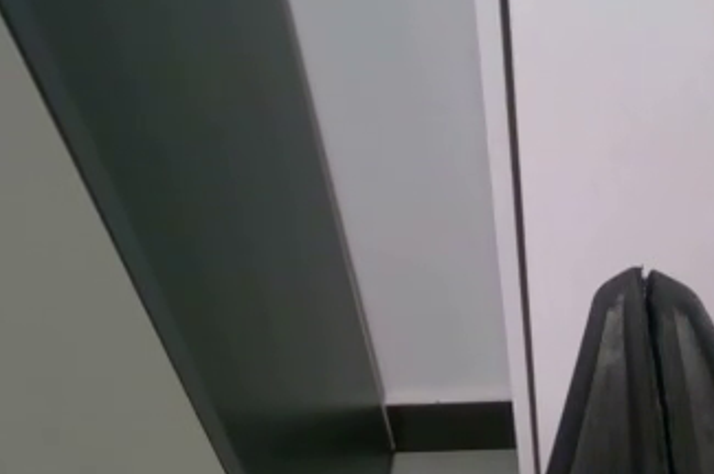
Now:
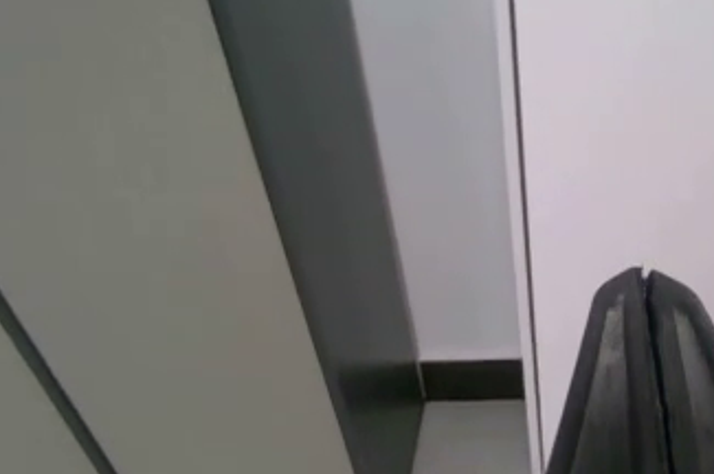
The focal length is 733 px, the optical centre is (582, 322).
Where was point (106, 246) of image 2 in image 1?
out of view
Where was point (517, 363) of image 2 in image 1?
[507, 405]
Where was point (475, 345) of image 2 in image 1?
[458, 385]
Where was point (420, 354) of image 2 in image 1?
[387, 396]
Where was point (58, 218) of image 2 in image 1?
out of view
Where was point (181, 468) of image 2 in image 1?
out of view
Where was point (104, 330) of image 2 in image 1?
out of view
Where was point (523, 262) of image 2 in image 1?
[519, 296]
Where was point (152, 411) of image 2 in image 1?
out of view
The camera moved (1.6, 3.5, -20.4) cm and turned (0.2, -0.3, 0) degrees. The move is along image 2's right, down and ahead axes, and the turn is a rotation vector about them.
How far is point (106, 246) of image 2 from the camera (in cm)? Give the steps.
In image 1: out of view, so can't triangulate
Depth ≈ 55.0 cm
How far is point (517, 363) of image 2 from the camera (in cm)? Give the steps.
In image 1: (507, 405)
Lens distortion: small
Corrected for the turn = (507, 405) rotated by (-0.2, 0.3, 0) degrees = (511, 408)
Shift in y = 408 - 363 = 45 px
Pixels from centre = 408 - 322 = 86 px
Depth = (focal length * move down - pixels from centre * move ahead) / shift = (733 * 3.5 - 86 * (-20.4)) / 45 = (2565.5 - (-1754.4)) / 45 = 4319.9 / 45 = 96.0 cm
